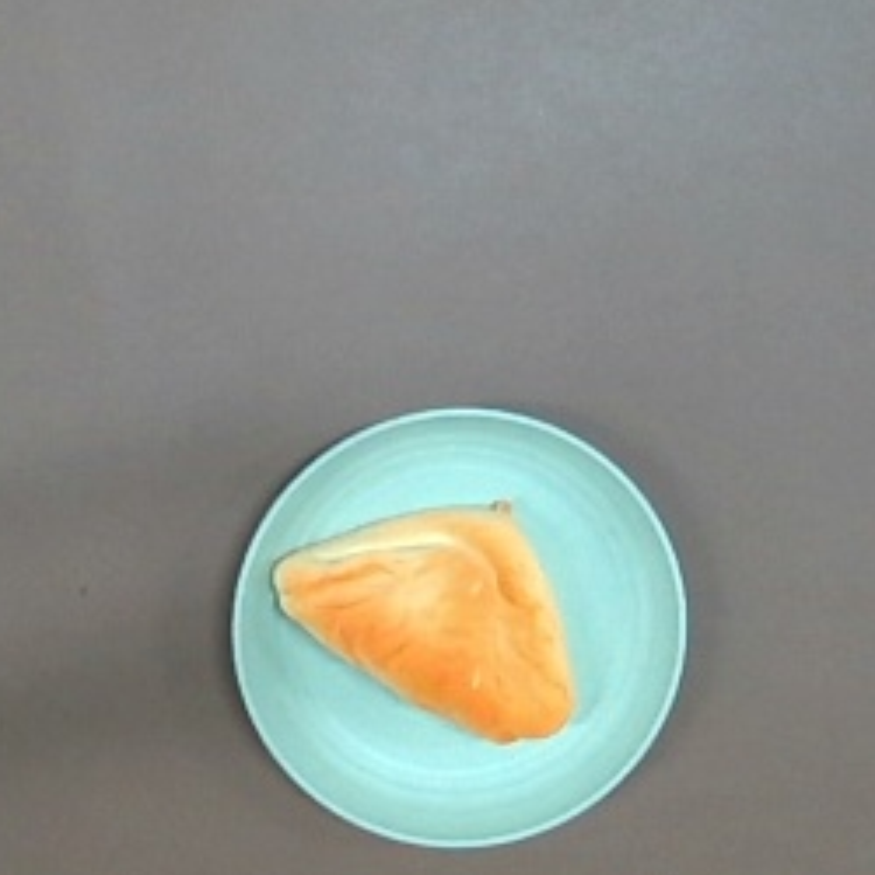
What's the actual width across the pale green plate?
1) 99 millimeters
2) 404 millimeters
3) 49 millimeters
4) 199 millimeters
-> 4
